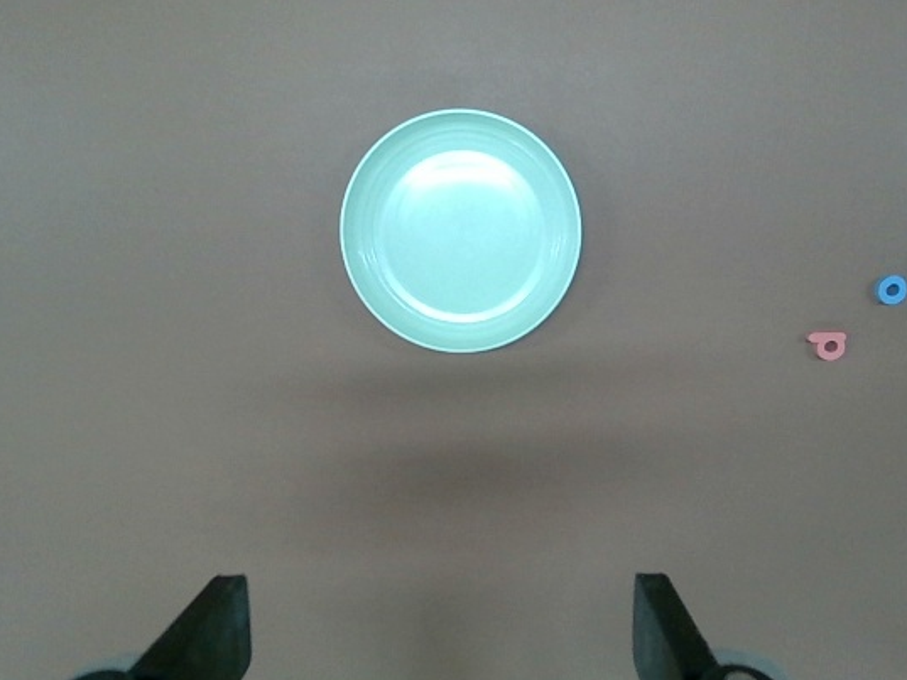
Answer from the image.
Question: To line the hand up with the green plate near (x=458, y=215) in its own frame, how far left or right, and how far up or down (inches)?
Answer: 0.5 to the left, then 5.3 up

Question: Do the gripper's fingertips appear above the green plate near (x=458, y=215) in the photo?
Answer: no

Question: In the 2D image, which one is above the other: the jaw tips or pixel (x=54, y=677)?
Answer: the jaw tips

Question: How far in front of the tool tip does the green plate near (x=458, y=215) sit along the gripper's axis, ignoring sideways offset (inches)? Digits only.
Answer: 15.8

